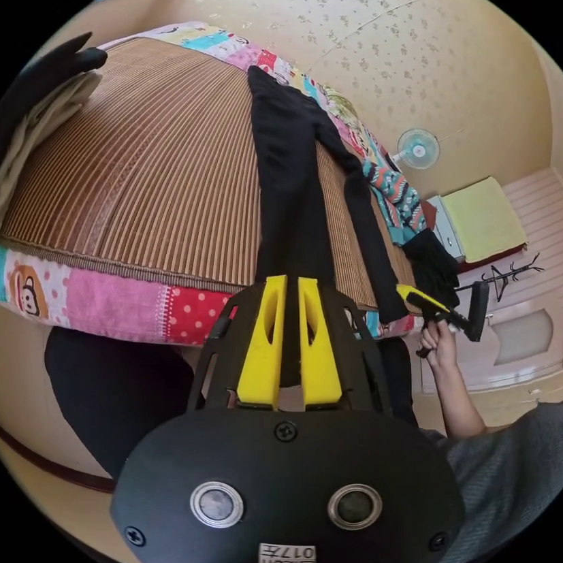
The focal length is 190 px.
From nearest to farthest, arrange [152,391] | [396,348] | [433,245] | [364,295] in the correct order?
[152,391], [364,295], [396,348], [433,245]

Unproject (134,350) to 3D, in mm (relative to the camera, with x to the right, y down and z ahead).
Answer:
(-221, 101, 228)

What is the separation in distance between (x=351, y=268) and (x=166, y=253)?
43.7 cm

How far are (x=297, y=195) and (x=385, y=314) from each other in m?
0.425

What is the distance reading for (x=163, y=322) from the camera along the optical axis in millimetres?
227

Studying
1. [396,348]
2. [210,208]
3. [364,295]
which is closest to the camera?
[210,208]

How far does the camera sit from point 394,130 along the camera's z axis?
1413 millimetres

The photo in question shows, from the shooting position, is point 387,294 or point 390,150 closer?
point 387,294

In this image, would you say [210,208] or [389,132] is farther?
[389,132]

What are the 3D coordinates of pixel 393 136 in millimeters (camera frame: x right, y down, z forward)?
(1169, -1570, 1488)

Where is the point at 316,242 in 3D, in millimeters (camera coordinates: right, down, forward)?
(76, -85, 405)

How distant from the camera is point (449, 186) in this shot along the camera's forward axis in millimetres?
1926

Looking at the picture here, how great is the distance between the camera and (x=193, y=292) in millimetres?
250

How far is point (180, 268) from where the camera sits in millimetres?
244

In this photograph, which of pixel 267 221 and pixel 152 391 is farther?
pixel 267 221

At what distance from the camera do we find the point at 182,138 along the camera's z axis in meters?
0.295

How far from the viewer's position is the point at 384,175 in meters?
0.848

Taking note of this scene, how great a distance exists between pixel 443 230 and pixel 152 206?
2991 mm

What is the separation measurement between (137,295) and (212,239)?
136 mm

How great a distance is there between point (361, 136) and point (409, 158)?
69.6cm

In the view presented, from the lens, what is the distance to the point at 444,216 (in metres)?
1.954

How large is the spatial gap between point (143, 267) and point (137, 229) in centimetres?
5.9

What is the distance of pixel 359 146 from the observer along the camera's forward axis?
1.080m
